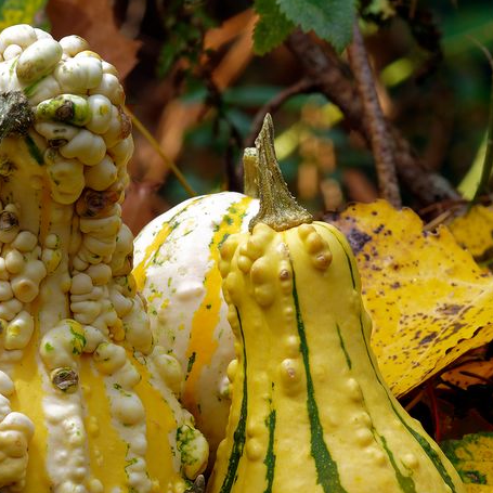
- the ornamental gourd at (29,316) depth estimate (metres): 0.623
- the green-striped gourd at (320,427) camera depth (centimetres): 61.6
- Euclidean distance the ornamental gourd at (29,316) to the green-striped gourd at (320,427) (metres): 0.104
